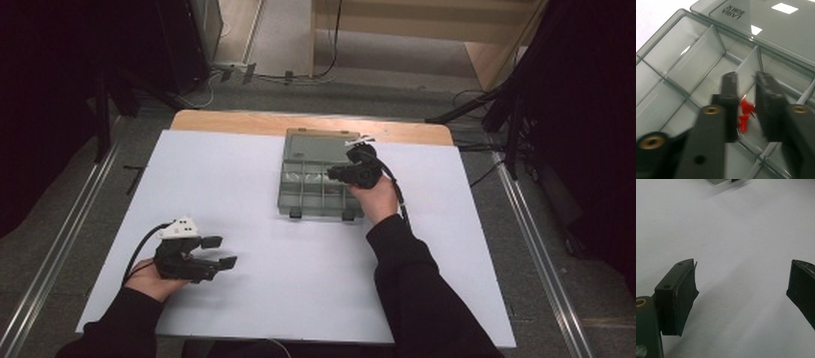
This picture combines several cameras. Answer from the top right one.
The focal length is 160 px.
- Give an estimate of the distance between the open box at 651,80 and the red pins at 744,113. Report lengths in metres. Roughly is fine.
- approximately 0.11 m
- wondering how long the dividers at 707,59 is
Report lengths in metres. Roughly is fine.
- approximately 0.06 m
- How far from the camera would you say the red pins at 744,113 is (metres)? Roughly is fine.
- approximately 0.14 m
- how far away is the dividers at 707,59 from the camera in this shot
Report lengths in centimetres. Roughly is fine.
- approximately 16 cm
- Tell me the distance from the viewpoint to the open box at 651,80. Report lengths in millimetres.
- approximately 179 mm
